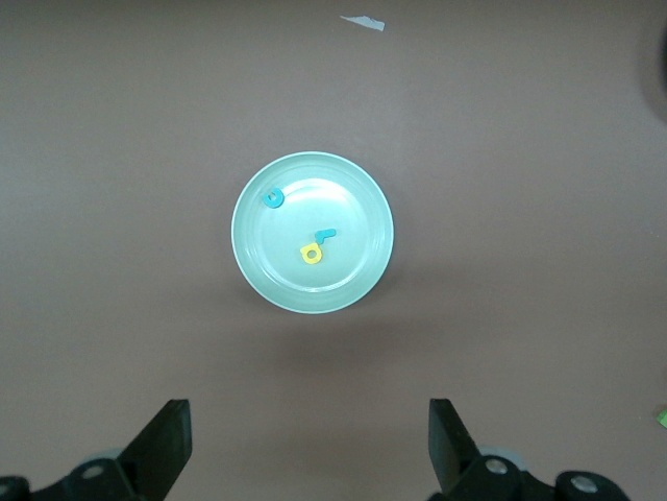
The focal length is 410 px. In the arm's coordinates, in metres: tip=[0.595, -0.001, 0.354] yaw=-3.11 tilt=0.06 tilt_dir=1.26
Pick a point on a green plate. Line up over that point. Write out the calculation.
Green plate: pixel (355, 208)
Spot straight below the gripper: (334, 262)
Error right in the image ≈ 0.028 m
Error up in the image ≈ 0.067 m
Image right, in the arm's axes = (cos(yaw), sin(yaw)) = (cos(-3.11), sin(-3.11)) = (-1.000, -0.032)
Image up, in the arm's axes = (-sin(yaw), cos(yaw)) = (0.032, -1.000)
Move = error right * image right + error up * image up = 0.028 * (-1.000, -0.032) + 0.067 * (0.032, -1.000) = (-0.026, -0.068) m
Target = tip + move = (0.595, -0.001) + (-0.026, -0.068) = (0.569, -0.069) m
Length of the move = sqrt((-0.026)^2 + (-0.068)^2) = 0.073 m
Lined up before moving (within 0.02 m)? 0.073 >= 0.02, so no
